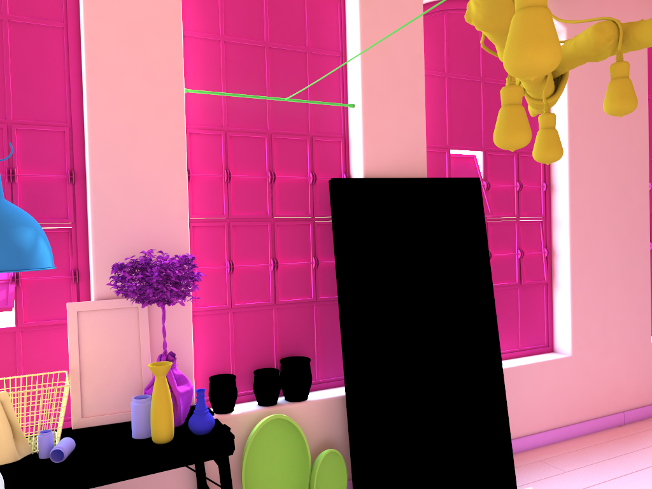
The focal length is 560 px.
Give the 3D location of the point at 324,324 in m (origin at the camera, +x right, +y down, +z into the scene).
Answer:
(-0.01, 0.53, 4.06)

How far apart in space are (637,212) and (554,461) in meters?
2.45

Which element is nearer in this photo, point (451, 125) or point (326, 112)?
point (326, 112)

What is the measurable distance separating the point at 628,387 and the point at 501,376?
6.88ft

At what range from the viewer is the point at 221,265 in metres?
3.71

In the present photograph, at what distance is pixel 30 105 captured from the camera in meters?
3.21

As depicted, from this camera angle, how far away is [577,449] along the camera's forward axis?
463 centimetres

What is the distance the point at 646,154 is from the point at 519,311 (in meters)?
2.01

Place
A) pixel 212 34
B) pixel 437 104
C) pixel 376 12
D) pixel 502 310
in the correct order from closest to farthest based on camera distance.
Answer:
pixel 212 34, pixel 376 12, pixel 437 104, pixel 502 310

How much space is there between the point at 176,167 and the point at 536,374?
334 cm

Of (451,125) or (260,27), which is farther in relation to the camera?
(451,125)

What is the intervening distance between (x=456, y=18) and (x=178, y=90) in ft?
8.07

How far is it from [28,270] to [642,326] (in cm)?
522

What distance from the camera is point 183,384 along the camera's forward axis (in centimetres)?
305

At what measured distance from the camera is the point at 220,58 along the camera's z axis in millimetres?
3699

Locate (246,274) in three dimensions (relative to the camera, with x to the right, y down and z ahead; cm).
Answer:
(-53, 16, 379)

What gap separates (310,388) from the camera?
3.81 m

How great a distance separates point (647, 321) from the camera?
5.35 m

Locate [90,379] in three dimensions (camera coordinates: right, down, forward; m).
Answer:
(-1.29, 0.70, 3.08)

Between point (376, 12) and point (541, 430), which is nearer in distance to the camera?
point (376, 12)

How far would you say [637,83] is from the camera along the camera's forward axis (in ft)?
17.3

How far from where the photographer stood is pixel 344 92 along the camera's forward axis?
4094mm

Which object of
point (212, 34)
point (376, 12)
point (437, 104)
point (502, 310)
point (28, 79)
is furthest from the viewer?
point (502, 310)
